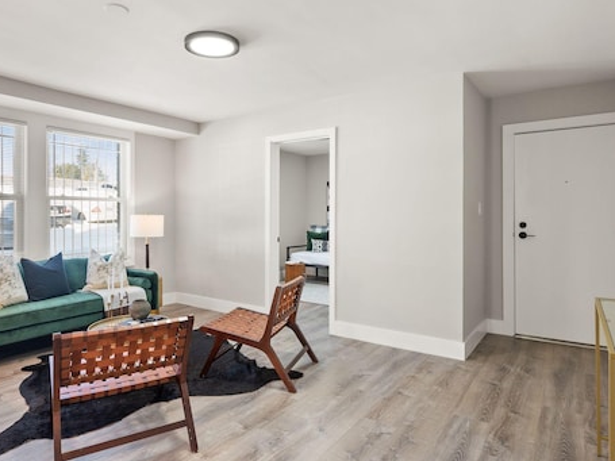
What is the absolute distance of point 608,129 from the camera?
154 inches

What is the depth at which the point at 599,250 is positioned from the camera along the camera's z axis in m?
4.02

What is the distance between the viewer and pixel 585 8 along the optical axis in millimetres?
2519

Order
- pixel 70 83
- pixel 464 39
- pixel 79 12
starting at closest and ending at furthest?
1. pixel 79 12
2. pixel 464 39
3. pixel 70 83

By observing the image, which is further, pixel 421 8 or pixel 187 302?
pixel 187 302

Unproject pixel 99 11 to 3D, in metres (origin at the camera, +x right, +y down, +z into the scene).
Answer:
(-1.23, -1.30, 2.39)

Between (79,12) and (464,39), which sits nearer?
(79,12)

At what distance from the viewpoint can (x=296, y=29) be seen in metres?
2.72

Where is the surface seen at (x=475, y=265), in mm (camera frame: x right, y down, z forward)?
(1549, 319, 4079)

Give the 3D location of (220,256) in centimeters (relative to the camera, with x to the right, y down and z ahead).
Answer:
(-111, 32, 539)

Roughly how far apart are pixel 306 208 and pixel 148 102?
5.03 meters

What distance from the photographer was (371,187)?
412 centimetres

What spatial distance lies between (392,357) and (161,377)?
2.19m

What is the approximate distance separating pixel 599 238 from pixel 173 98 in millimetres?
4270

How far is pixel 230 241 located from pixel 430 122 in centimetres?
276

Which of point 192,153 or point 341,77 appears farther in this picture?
point 192,153

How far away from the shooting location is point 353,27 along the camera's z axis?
8.92 ft

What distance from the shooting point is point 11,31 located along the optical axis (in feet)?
8.58

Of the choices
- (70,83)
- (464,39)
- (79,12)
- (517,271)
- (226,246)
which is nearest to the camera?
(79,12)

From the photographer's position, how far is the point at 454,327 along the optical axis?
3754 millimetres

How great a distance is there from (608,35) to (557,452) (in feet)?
8.57

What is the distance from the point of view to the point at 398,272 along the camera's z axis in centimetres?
401

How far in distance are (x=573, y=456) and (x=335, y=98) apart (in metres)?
3.37
